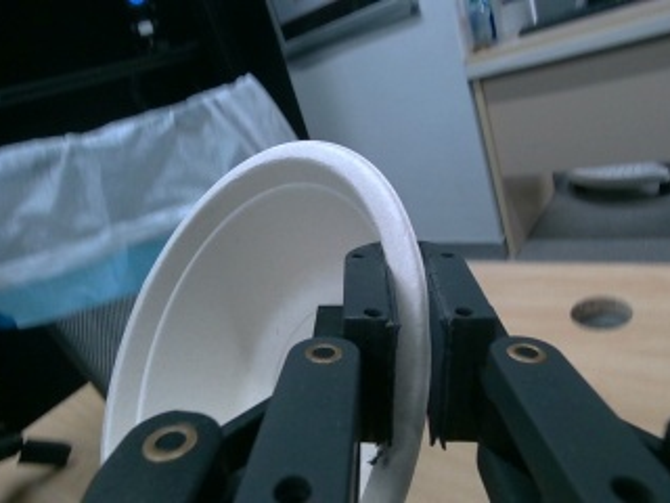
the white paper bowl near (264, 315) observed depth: 0.7 feet
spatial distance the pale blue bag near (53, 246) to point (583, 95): 4.6 feet
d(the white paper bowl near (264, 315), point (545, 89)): 4.6 feet
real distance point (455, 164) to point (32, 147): 4.9 feet
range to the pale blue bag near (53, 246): 0.8 feet
